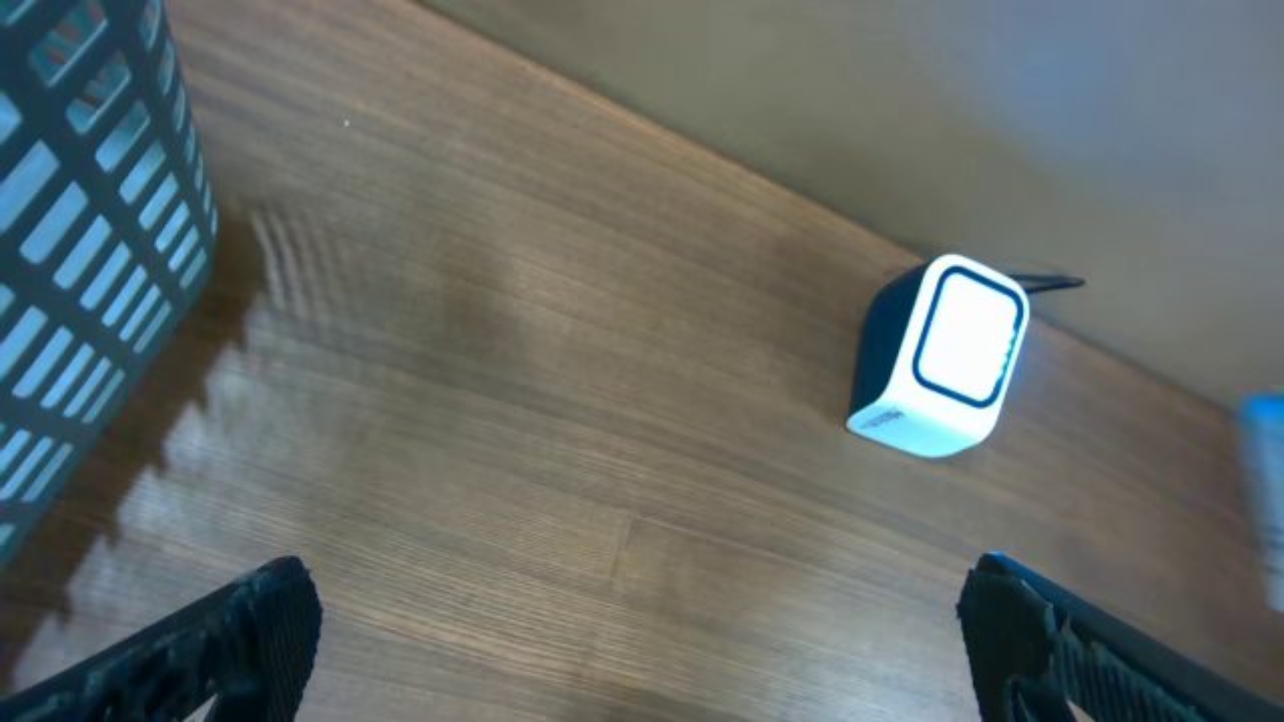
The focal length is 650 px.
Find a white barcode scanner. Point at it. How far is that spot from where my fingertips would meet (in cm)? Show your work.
Where the fingertips would meet: at (636, 592), depth ≈ 9.5 cm
White barcode scanner: at (947, 319), depth ≈ 42.6 cm
Forward = object depth - fingertip depth = 42.6 - 9.5 = 33.1 cm
Right of the fingertips ≈ 20.1 cm
Down from the fingertips ≈ -6.2 cm
Straight-line distance = √(forward² + right² + down²) = √(33.1² + 20.1² + (-6.2)²) = 39.2 cm
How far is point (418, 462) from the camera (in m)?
0.369
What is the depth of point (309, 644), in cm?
9.5
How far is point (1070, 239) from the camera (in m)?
0.481
